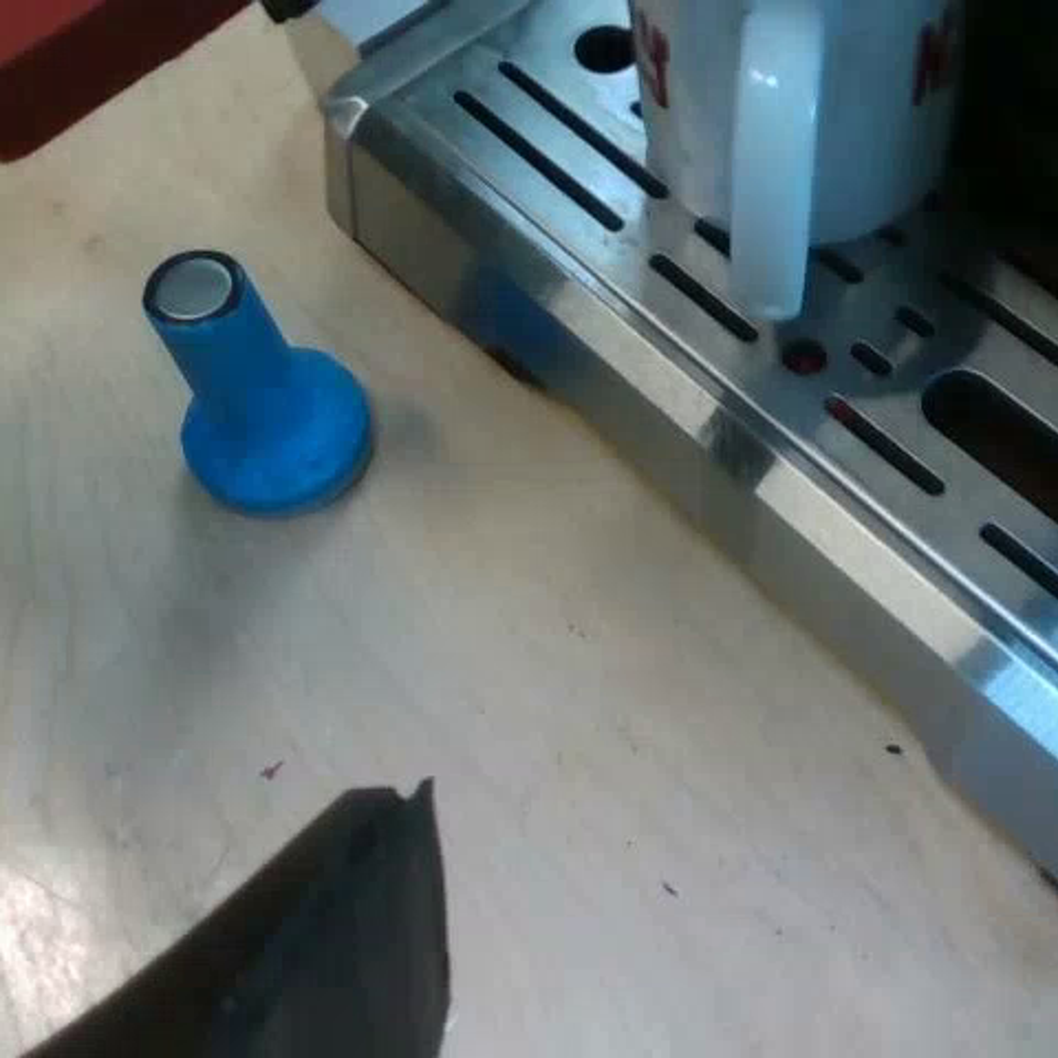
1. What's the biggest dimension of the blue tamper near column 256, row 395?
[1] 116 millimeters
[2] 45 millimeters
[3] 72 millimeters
3
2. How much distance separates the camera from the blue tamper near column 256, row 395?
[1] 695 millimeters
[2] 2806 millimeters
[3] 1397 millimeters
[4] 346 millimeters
4
